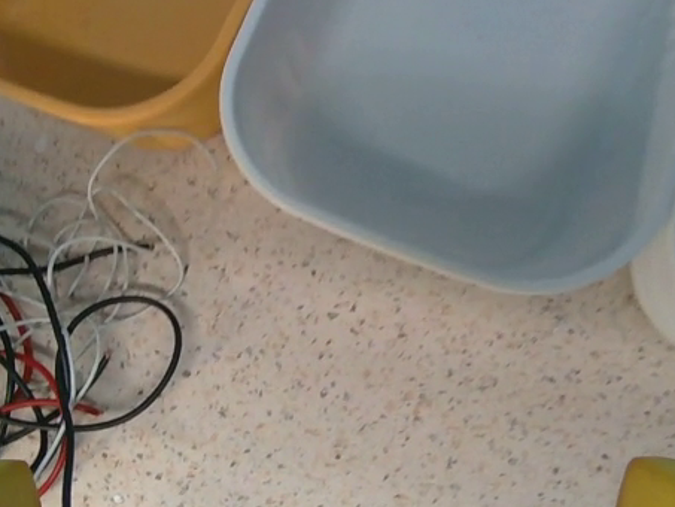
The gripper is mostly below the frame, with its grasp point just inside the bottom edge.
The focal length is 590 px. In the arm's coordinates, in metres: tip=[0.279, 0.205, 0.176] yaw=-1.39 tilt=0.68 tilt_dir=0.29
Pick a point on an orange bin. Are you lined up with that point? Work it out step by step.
Orange bin: pixel (99, 18)
Spot straight below the gripper: (360, 433)
Gap right in the image ≈ -0.127 m
Gap up in the image ≈ 0.205 m
Image right, in the arm's axes = (cos(yaw), sin(yaw)) = (cos(-1.39), sin(-1.39)) = (0.180, -0.984)
Image up, in the arm's axes = (-sin(yaw), cos(yaw)) = (0.984, 0.180)
Move = gap right × image right + gap up × image up = -0.127 × (0.180, -0.984) + 0.205 × (0.984, 0.180) = (0.179, 0.162) m
Target = tip + move = (0.279, 0.205) + (0.179, 0.162) = (0.458, 0.367) m
Distance to move = √(0.179² + 0.162²) = 0.241 m
Lined up (within 0.02 m)? 0.241 ≥ 0.02, so no
